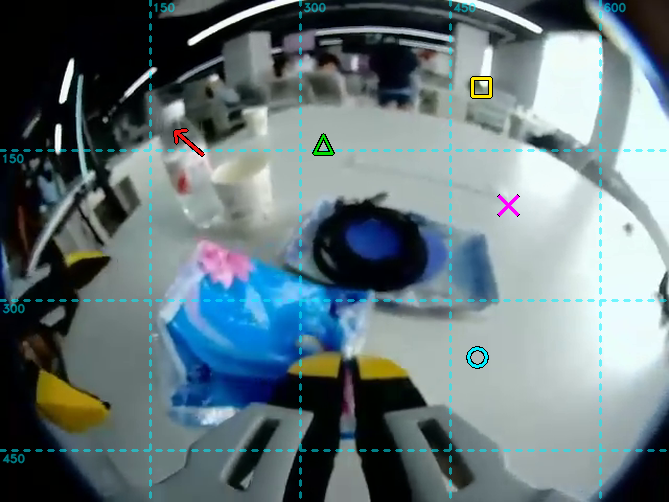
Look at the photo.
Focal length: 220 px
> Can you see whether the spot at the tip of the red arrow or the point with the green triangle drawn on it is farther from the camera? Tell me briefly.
I'd go with the point with the green triangle drawn on it.
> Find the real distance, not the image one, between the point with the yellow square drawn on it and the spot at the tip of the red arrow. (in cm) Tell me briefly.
Roughly 324.1 cm in a straight line.
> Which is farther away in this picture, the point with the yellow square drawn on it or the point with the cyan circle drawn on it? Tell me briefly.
The point with the yellow square drawn on it, I'd say.
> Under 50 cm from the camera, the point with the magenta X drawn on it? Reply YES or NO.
YES.
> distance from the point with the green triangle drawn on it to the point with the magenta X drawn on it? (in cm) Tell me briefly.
I get 38.6 cm.
